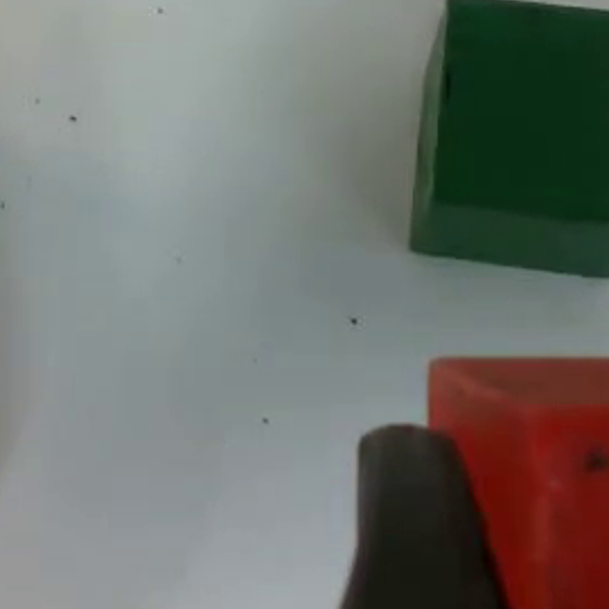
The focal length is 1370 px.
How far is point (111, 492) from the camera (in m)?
0.33
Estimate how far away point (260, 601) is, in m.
0.32
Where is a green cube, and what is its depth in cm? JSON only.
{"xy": [549, 98], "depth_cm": 30.2}
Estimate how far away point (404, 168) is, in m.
0.35
